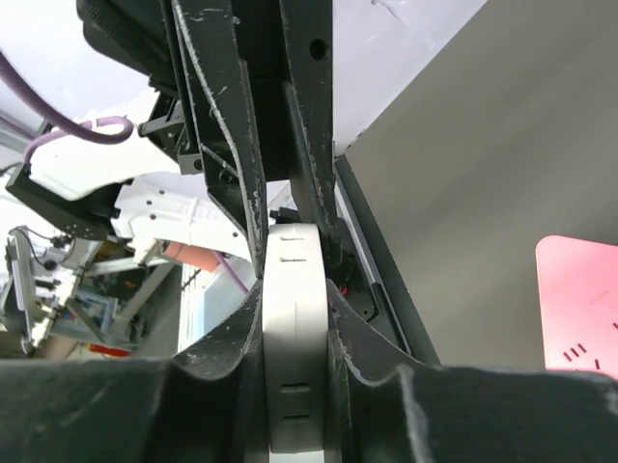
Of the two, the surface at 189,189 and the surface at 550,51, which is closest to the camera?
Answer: the surface at 550,51
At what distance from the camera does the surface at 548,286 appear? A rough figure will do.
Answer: 32 centimeters
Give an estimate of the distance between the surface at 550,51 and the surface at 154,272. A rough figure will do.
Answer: 290 centimeters
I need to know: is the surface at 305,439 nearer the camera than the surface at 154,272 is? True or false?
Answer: true
